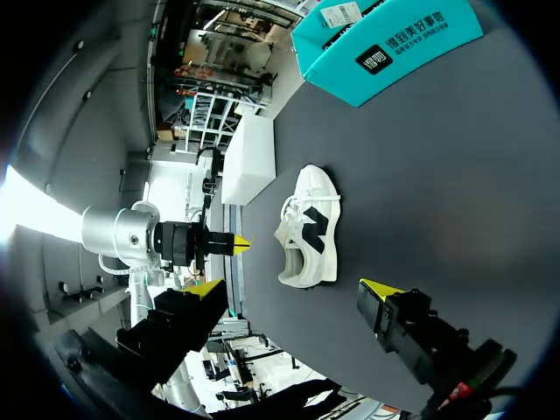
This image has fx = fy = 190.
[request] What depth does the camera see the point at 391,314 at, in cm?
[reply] 6.4
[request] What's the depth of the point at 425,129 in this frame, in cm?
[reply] 22.7
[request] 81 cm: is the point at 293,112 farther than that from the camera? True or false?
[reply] False.
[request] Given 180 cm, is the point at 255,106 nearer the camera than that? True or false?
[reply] False.
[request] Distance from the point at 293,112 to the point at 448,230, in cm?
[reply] 62.4
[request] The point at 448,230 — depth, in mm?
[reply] 201
